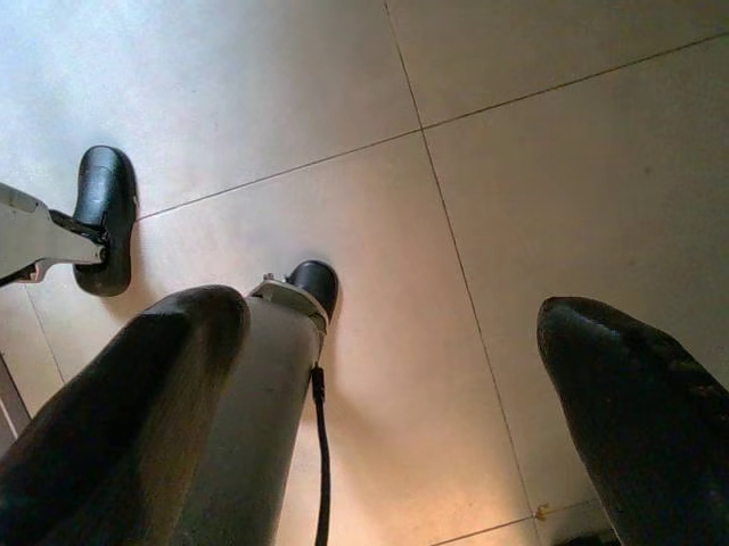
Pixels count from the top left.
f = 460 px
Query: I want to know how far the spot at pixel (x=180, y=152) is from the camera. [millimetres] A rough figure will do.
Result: 590 millimetres
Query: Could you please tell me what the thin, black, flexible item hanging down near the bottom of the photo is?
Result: It looks like a black cable.
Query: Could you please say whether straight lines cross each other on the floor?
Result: Yes, straight dark lines cross on the floor.
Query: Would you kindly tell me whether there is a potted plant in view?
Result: No, there isn't.
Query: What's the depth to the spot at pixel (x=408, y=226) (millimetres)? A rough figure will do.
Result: 592 millimetres
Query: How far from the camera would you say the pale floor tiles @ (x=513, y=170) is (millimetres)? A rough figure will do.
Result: 581 millimetres
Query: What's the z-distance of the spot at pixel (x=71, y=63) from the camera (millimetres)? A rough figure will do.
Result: 573 millimetres
